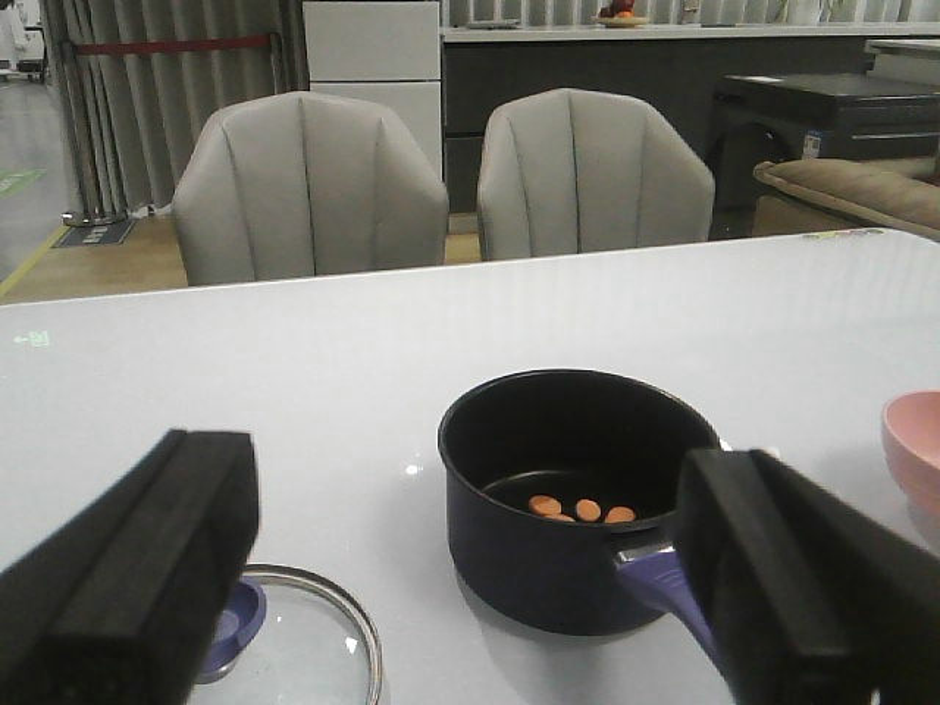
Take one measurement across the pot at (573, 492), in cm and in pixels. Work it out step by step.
Real size: about 17.2 cm
Edges: (520, 622), (599, 374)
Size in pixels = sqrt((599 - 520)^2 + (622 - 374)^2) = 260 px
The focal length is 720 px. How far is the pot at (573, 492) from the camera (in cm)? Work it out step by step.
Depth = focal length * real size / size in pixels = 720 * 17.2 / 260 = 47.6 cm
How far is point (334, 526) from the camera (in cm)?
49.4
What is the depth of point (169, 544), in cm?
8.1
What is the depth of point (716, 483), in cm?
9.5
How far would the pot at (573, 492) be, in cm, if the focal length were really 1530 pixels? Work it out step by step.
Depth = focal length * real size / size in pixels = 1530 * 17.2 / 260 = 101.2 cm
